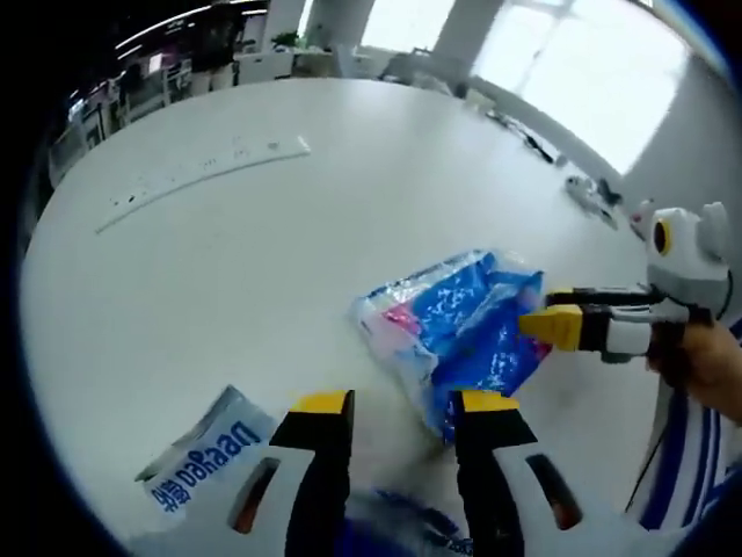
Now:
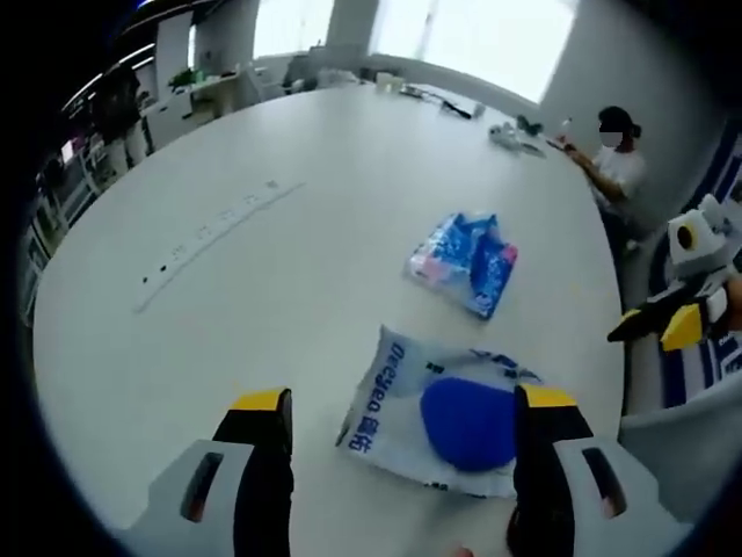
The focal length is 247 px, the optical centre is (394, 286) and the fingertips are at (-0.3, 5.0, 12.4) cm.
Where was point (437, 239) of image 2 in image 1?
[428, 284]
